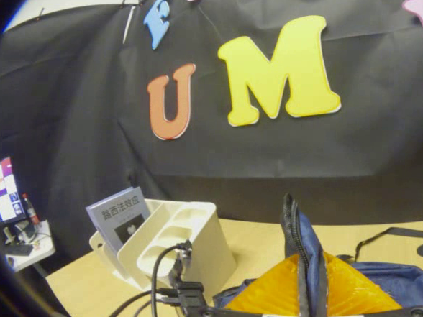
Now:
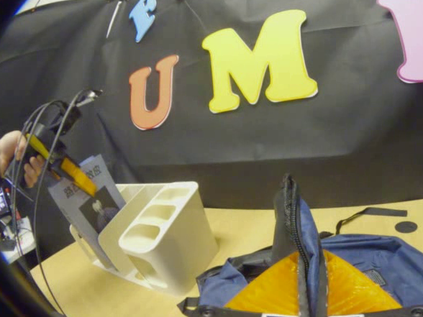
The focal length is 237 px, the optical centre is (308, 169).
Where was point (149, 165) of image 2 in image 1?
[171, 175]
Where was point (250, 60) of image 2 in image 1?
[268, 71]
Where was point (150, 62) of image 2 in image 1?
[167, 71]
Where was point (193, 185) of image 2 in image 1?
[211, 206]
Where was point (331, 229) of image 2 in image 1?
[351, 252]
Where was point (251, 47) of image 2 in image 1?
[268, 56]
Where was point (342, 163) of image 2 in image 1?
[367, 183]
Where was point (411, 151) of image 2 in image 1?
out of view
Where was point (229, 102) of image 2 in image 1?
[248, 115]
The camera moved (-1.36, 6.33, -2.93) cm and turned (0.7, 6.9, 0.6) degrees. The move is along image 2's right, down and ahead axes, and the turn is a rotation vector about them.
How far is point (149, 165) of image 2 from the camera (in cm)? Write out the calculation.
Match in image 1: (171, 175)
Lens distortion: too large to triangulate
Estimated depth: about 81.9 cm
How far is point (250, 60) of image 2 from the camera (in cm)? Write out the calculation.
Match in image 1: (268, 71)
Lens distortion: too large to triangulate
Estimated depth: about 61.9 cm
